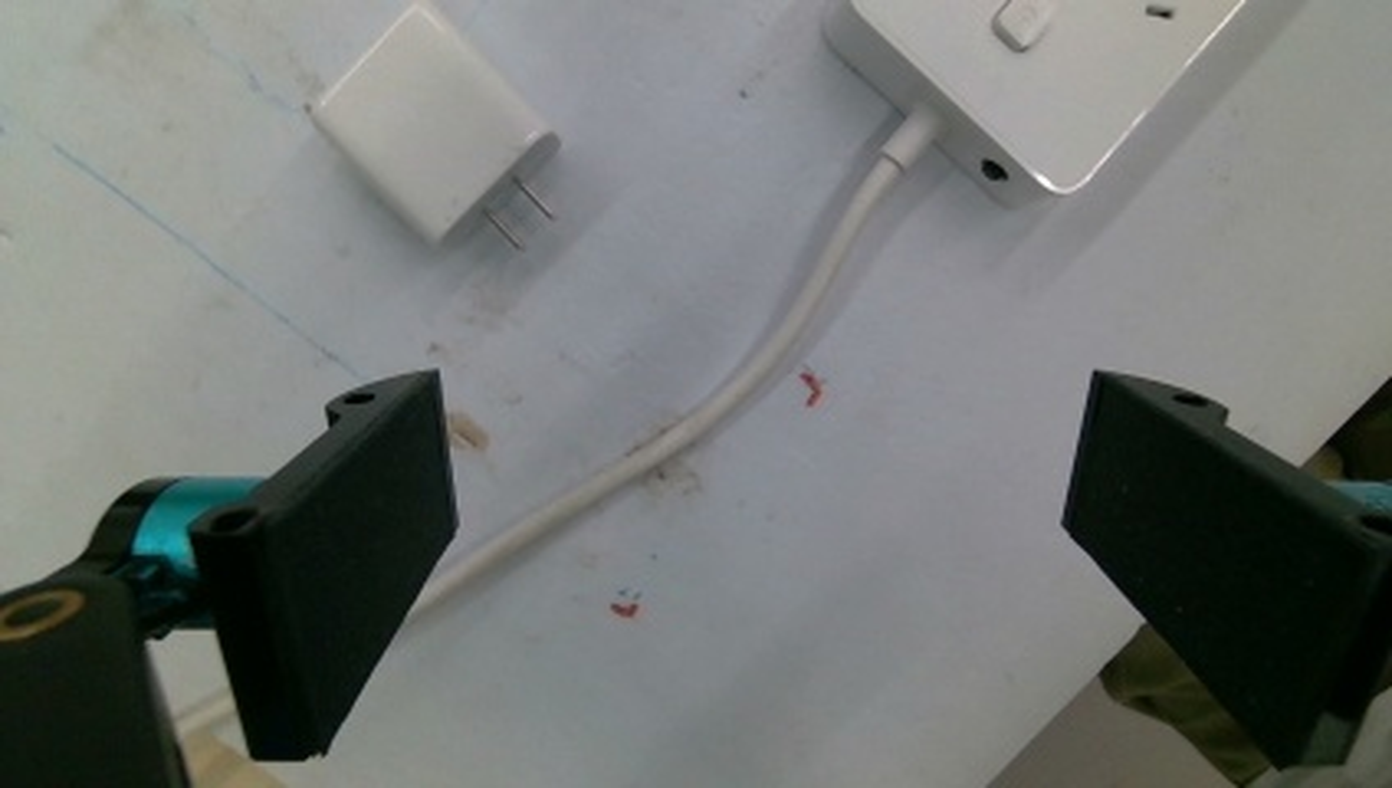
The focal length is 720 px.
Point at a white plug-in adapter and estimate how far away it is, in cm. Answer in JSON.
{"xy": [421, 113], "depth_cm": 18.9}
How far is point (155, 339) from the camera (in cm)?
22.3
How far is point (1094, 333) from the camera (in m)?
0.232
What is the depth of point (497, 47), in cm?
21.3
